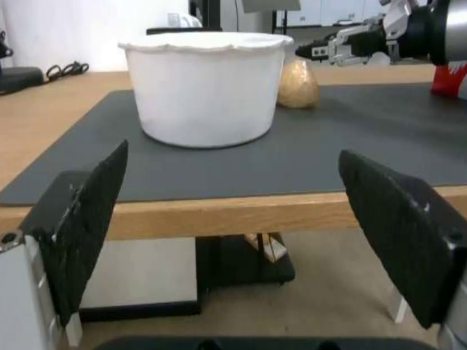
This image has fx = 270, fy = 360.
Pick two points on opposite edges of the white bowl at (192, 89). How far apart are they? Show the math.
Actual size ≈ 18.1 cm
Edge pixels: (134, 89), (277, 89)
Apparent size = 277 - 134 = 143 px
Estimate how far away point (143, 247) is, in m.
1.048
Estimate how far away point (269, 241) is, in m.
1.334
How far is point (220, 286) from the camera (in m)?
1.239
